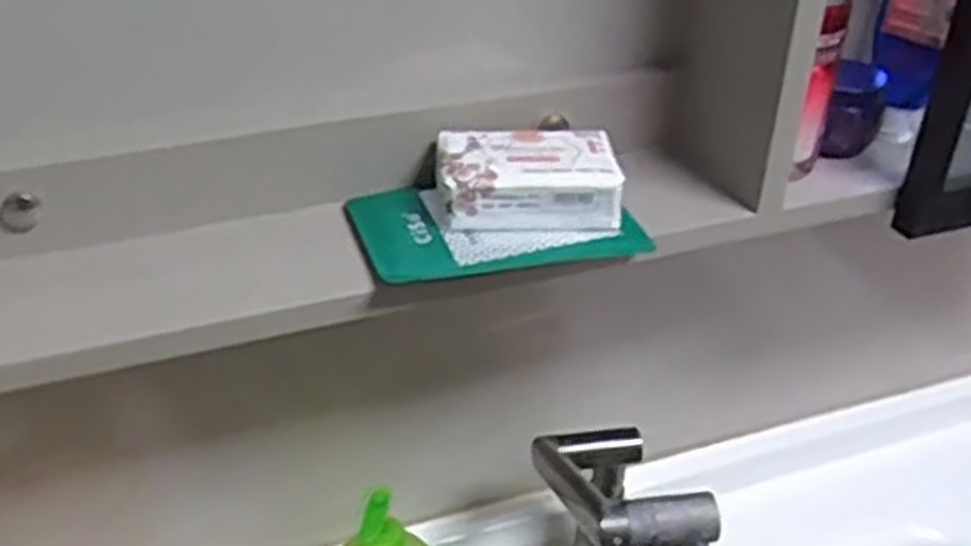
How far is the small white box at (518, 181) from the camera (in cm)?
56.9
